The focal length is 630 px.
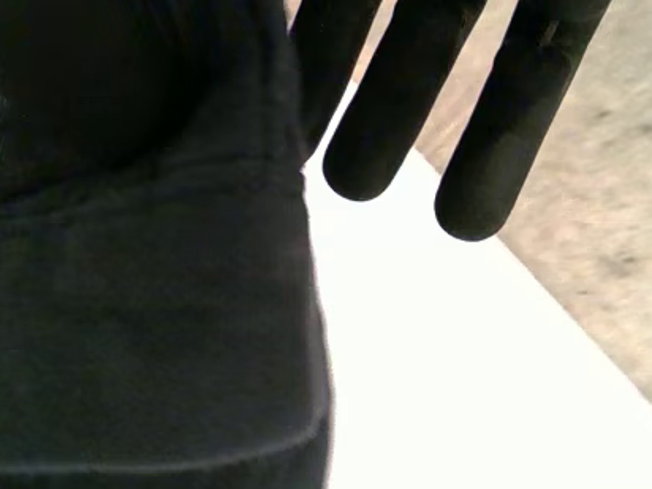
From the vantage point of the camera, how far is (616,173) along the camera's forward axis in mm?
582

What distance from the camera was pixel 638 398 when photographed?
595mm

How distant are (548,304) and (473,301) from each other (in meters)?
0.101

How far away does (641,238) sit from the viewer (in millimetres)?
578

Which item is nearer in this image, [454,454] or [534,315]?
[454,454]

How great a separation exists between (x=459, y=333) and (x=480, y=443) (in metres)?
0.098

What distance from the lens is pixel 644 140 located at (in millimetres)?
564

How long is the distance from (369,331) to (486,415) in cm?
11.0

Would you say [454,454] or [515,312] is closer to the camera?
[454,454]

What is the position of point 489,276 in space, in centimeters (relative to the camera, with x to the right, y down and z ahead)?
(15.6, 3.0, 61.4)

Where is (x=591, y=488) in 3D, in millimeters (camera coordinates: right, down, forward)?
(202, 186, 499)

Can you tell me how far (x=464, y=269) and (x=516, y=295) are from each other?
6.5cm

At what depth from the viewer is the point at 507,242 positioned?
641 mm

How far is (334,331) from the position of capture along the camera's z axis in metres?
0.445

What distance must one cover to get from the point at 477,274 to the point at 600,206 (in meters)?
0.128

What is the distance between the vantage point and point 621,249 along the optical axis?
1.929ft

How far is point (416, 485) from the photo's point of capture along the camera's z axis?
15.84 inches

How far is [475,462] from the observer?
1.454ft

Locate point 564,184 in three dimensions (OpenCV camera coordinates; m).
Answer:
(0.225, -0.058, 0.607)

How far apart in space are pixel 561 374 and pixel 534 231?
0.138 m

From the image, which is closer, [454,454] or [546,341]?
[454,454]
